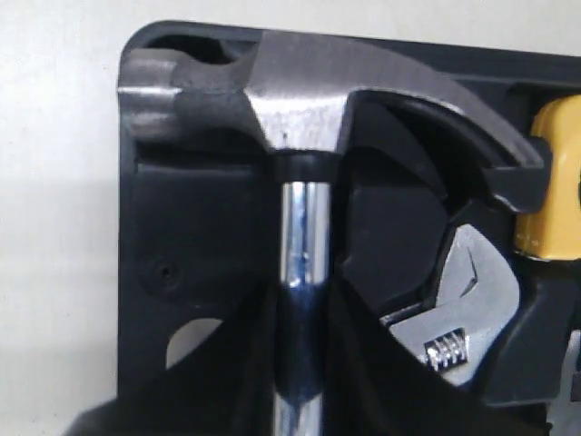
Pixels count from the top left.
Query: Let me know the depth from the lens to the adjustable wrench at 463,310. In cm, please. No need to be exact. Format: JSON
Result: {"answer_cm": 17}
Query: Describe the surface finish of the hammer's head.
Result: smooth, shiny metal
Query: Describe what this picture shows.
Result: A metal claw hammer lies over a black molded tool case that also holds an adjustable wrench and a yellow object, on a pale surface.
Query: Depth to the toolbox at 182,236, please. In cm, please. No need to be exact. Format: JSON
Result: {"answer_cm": 14}
